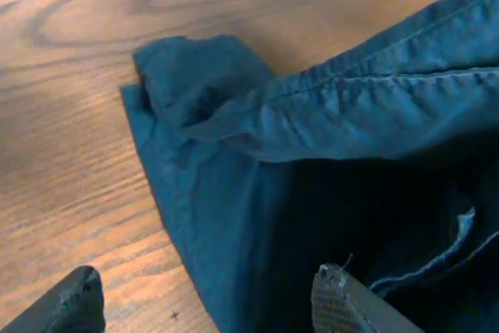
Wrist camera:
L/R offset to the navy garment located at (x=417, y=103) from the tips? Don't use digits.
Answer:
Ninety-seven millimetres right.
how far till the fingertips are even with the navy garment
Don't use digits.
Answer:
One hundred seventeen millimetres.
